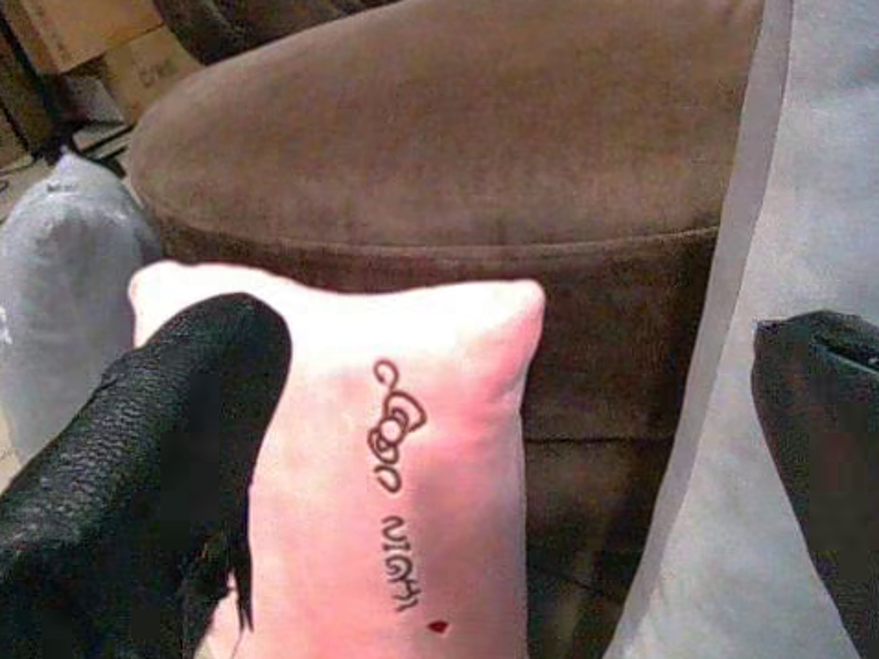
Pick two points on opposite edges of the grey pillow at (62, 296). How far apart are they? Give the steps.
Physical span ≈ 23.6 cm
Endpoints: (13, 446), (105, 170)
Span in pixels = √((105 − 13)² + (446 − 170)²) = 291 px
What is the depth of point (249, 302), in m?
0.09
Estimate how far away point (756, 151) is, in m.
0.26
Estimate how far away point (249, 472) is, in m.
0.09
